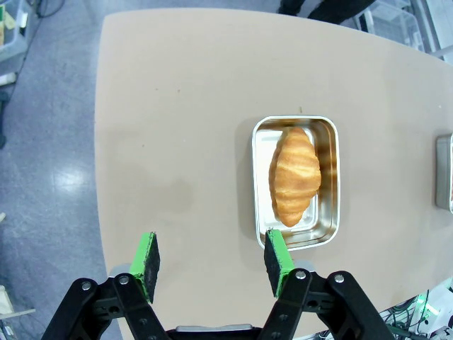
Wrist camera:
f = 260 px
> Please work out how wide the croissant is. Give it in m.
0.076 m
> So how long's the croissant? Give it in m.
0.133 m
